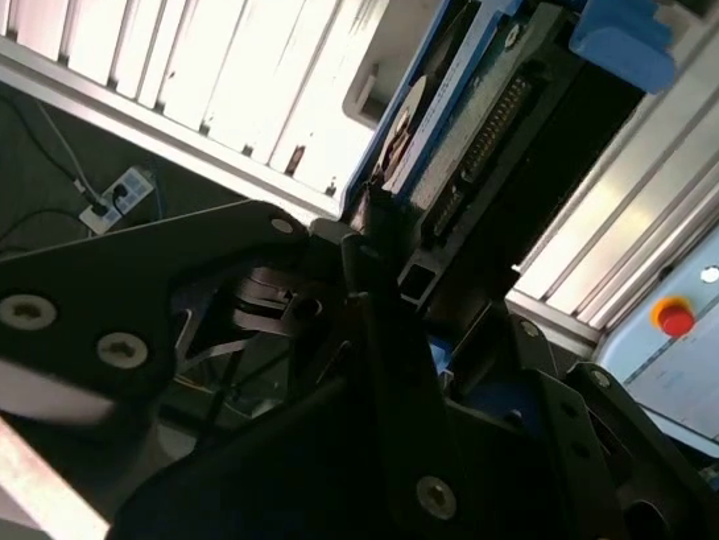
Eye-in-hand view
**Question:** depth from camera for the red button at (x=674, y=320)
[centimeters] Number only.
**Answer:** 47.6

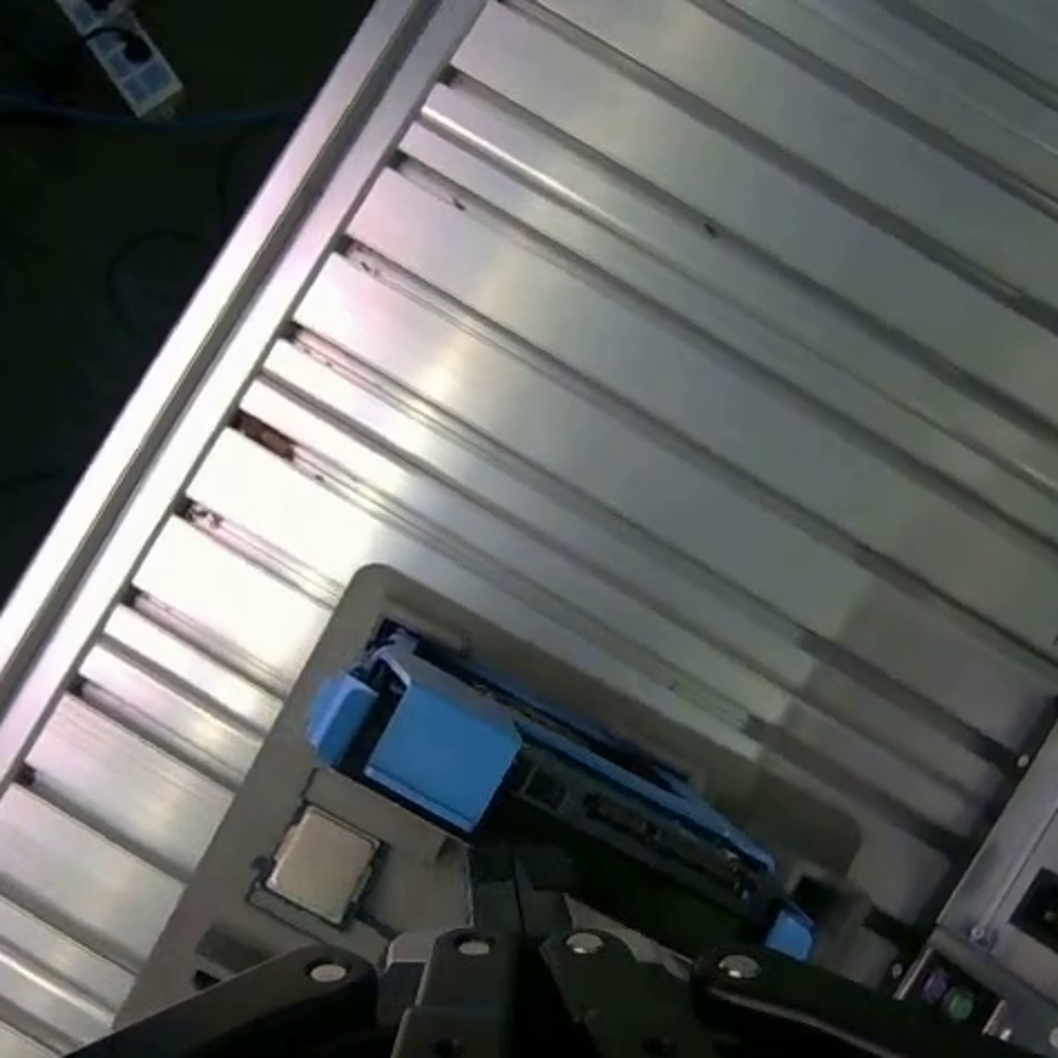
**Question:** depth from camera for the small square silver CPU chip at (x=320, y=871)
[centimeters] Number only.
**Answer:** 32.0

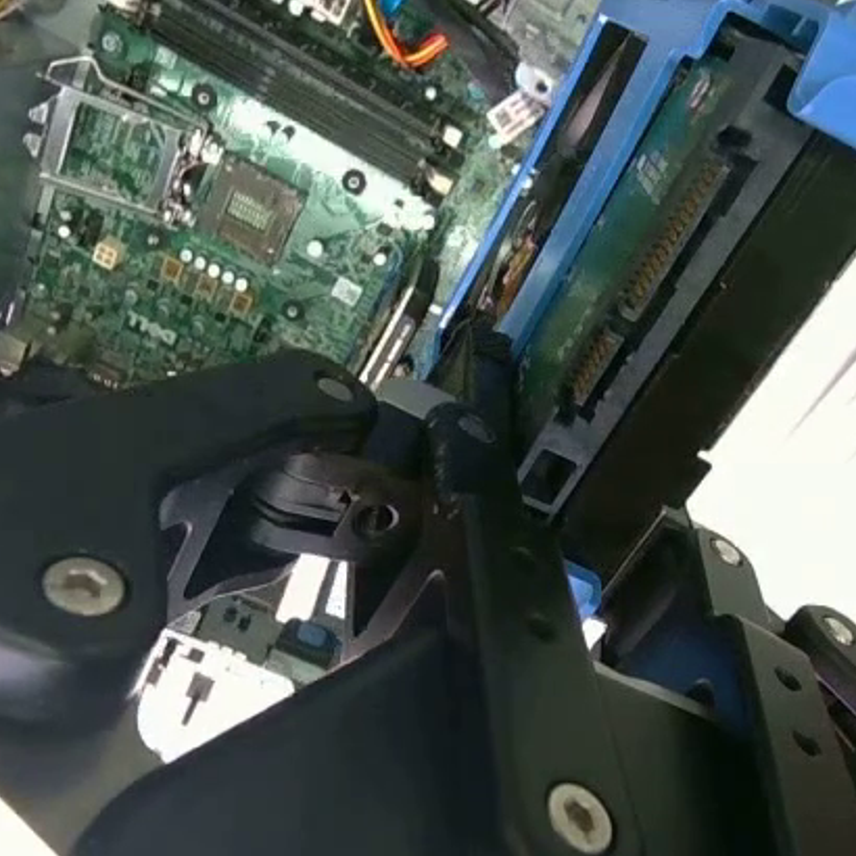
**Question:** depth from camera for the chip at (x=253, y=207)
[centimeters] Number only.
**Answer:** 39.4

